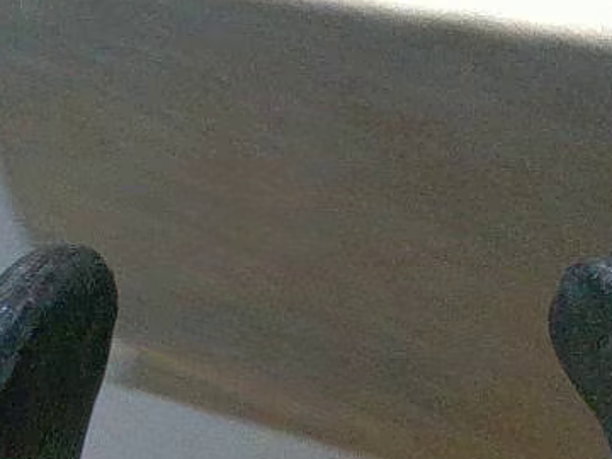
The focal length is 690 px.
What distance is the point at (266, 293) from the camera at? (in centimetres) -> 27.5 centimetres
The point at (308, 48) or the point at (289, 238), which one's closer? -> the point at (308, 48)
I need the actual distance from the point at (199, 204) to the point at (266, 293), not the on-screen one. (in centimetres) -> 4.6 centimetres
